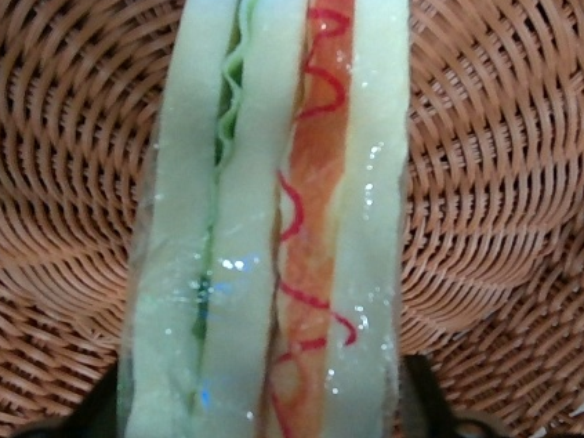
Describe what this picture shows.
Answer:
A sandwich in clear plastic wrap, with a green layer and an orange layer with red squiggles, lies in a woven basket.
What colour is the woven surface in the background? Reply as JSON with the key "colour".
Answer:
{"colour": "brown"}
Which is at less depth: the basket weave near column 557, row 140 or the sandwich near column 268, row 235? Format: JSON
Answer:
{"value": "sandwich"}
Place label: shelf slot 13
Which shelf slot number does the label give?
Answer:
Slot 13
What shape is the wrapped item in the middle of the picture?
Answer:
Long and narrow
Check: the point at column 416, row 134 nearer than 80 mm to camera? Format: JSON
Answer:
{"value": false}
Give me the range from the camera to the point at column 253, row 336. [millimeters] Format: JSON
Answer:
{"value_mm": 105}
